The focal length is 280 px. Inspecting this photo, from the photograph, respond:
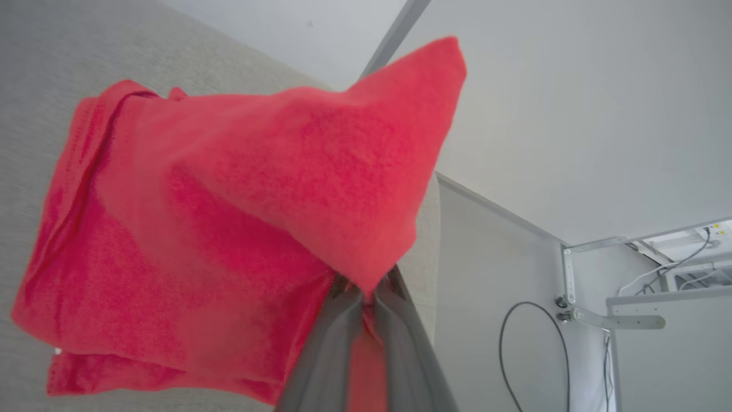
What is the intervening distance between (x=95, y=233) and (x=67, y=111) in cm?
10.7

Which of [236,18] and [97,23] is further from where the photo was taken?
[236,18]

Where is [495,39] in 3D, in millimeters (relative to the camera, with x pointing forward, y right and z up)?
(450, 213, 270)

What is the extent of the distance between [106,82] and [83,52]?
33 millimetres

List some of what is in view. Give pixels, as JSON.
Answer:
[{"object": "garment", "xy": [229, 229]}, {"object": "black cable", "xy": [501, 341]}]

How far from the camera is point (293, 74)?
328 mm

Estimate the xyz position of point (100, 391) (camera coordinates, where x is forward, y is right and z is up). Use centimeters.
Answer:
(15.1, -14.9, -10.5)

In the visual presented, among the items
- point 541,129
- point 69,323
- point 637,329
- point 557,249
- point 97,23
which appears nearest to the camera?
point 69,323

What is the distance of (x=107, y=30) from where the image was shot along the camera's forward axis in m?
0.23

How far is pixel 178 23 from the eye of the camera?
0.910ft

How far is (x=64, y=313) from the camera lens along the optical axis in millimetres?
151

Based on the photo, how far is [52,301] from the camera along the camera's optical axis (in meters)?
0.15

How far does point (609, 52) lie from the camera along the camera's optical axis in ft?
1.41

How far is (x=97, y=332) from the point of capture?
15.1cm

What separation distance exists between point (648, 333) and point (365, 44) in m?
1.08

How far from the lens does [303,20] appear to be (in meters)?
0.40

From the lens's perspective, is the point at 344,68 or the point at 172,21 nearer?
the point at 172,21

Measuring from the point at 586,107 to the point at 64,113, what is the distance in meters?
0.73
